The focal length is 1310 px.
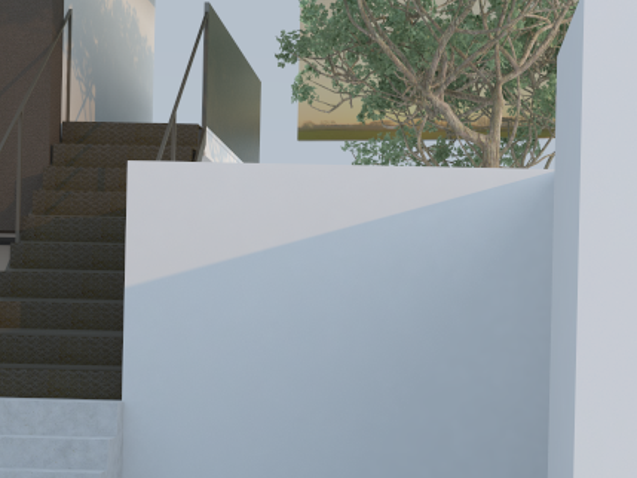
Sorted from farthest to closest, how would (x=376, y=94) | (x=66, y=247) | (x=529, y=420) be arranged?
(x=376, y=94), (x=66, y=247), (x=529, y=420)

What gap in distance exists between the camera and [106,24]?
12.4 m

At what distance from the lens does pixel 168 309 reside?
8.31 meters

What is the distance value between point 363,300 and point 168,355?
50.0 inches

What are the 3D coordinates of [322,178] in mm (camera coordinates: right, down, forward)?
(33, -372, 8297)

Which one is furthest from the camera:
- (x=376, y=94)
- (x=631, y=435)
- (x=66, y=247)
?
(x=376, y=94)

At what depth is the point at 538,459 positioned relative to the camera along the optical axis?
26.3 ft

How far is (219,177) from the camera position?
27.4 ft

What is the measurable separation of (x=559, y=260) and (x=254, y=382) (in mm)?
3740

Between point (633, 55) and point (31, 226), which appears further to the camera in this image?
point (31, 226)

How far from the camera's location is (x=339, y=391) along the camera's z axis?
26.8ft

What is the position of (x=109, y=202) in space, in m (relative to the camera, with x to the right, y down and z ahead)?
(-1.57, -0.26, 10.11)

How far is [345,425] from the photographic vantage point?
814 cm

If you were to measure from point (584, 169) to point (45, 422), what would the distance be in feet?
16.2

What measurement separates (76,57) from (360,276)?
4.34 metres

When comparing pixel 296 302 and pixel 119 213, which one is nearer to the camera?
pixel 296 302

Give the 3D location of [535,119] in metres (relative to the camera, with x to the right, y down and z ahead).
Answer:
(2.72, -1.49, 16.46)

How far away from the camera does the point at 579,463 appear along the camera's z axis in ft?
13.3

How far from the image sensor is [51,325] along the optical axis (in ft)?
29.8

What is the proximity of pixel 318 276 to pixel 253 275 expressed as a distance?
0.41 meters

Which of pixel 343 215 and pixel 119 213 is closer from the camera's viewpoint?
pixel 343 215

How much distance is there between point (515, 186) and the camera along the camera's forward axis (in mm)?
8182

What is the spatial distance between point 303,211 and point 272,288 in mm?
522
